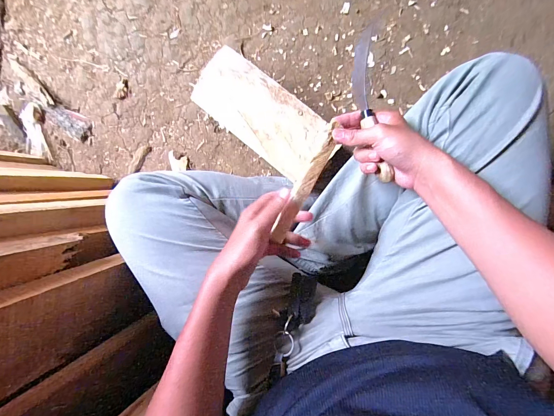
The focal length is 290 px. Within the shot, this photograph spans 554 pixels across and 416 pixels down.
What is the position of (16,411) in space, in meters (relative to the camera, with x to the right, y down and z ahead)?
(-0.304, 0.238, 0.339)

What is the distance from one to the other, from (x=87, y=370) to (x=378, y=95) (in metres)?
0.695

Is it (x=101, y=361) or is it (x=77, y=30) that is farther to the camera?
(x=77, y=30)

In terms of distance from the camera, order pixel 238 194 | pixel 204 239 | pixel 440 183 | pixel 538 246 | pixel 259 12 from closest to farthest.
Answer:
pixel 538 246 < pixel 440 183 < pixel 204 239 < pixel 238 194 < pixel 259 12

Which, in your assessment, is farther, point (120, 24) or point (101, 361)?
point (120, 24)

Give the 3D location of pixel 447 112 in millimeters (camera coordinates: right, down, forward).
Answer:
(212, -119, 365)

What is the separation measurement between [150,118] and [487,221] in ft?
2.198

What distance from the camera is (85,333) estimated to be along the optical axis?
416 millimetres

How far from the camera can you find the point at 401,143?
341mm

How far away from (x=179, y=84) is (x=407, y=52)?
0.490 meters

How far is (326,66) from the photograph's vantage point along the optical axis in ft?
2.002

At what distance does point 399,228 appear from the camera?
412 millimetres

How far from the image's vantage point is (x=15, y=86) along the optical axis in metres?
0.696

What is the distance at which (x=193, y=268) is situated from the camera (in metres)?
0.416

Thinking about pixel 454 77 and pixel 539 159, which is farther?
pixel 454 77

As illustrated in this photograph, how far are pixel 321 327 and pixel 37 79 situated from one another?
840mm

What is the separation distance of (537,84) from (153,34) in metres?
0.697

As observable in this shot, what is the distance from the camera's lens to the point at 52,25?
681 millimetres

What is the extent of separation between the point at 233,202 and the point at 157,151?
32.1 centimetres

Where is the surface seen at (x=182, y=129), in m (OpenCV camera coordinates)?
(-0.218, -0.181, 0.670)

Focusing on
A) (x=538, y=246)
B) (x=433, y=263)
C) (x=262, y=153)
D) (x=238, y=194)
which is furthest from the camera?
(x=262, y=153)

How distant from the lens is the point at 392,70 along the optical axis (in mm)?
596

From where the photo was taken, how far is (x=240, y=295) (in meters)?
0.421
